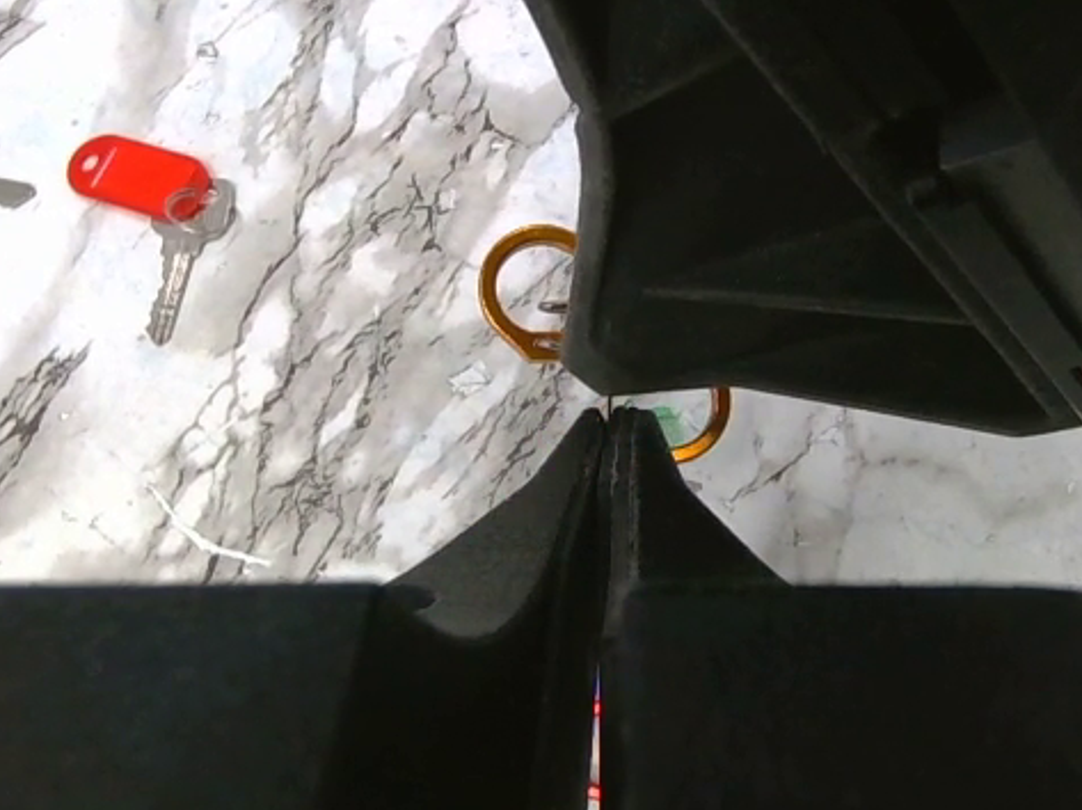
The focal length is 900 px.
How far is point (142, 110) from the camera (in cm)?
28.5
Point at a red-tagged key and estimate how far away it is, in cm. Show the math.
Position in the image: (156, 181)
Opposite edges: (130, 208), (150, 145)
Size in the image = √((150 − 130)² + (208 − 145)²) = 66 px
Physical size ≈ 2.1 cm
Depth = focal length × physical size ÷ size in the image = 900 × 2.1 ÷ 66 = 28.6 cm
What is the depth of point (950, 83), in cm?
6.4
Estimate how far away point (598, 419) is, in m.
0.139
